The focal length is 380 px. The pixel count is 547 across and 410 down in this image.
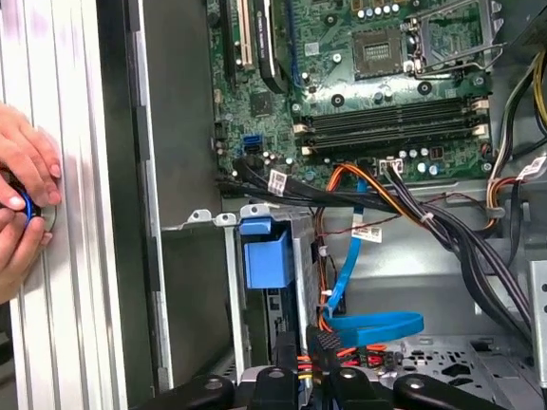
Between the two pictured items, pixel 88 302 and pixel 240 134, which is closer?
pixel 240 134

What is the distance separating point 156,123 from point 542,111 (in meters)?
0.282

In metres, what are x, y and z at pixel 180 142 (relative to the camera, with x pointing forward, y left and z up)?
(0.285, 0.070, 0.047)

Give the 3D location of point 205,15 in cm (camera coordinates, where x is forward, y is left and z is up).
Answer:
(37.2, 6.7, 18.8)

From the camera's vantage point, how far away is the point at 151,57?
9.79 inches

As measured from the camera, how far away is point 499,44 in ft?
0.933

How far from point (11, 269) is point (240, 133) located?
285mm

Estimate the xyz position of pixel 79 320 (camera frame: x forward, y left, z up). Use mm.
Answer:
(439, 226, -134)

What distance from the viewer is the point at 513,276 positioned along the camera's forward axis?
232 millimetres

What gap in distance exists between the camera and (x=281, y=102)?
1.168ft

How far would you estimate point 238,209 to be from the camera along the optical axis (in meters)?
0.378

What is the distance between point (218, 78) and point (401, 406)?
0.333 m

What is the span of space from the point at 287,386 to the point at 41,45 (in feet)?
1.662

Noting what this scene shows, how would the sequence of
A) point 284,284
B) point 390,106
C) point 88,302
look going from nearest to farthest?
point 284,284
point 390,106
point 88,302

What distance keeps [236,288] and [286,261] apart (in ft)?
0.109

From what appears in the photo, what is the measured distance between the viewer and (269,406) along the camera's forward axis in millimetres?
93

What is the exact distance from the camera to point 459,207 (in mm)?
329

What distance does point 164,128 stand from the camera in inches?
10.20

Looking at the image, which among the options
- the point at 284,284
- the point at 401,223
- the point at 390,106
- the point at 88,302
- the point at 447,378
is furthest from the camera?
the point at 88,302

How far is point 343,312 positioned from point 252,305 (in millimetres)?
158

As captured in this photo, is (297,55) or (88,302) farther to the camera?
(88,302)

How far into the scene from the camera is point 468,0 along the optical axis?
305 mm

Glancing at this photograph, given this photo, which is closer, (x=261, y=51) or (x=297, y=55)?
(x=261, y=51)
